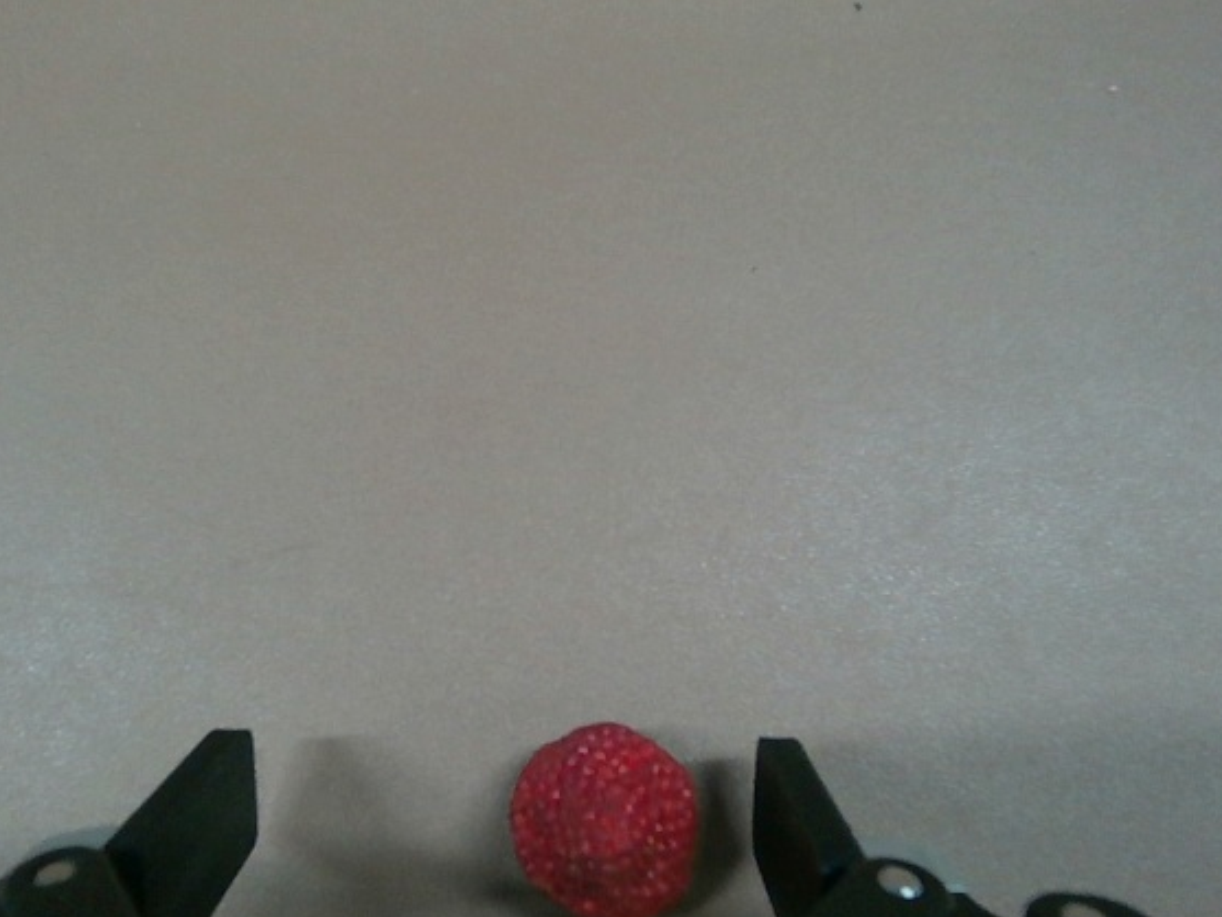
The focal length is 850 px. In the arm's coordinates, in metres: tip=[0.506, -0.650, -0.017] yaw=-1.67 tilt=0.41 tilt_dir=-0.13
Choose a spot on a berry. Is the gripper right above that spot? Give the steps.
Berry: at (604, 814)
Where the gripper would land: (506, 784)
Offset right in the picture ≈ 0.017 m
Offset up in the picture ≈ -0.003 m
Picture right, in the arm's axes = (cos(yaw), sin(yaw)) = (cos(-1.67), sin(-1.67)) = (-0.099, -0.995)
Picture up, in the arm's axes = (-sin(yaw), cos(yaw)) = (0.995, -0.099)
Move = offset right × picture right + offset up × picture up = 0.017 × (-0.099, -0.995) + (-0.003) × (0.995, -0.099) = (-0.005, -0.017) m
Goal = tip + move = (0.506, -0.650) + (-0.005, -0.017) = (0.501, -0.667) m
Length of the move = √((-0.005)² + (-0.017)²) = 0.018 m
Lined up (within 0.02 m)? 0.018 < 0.02, so yes
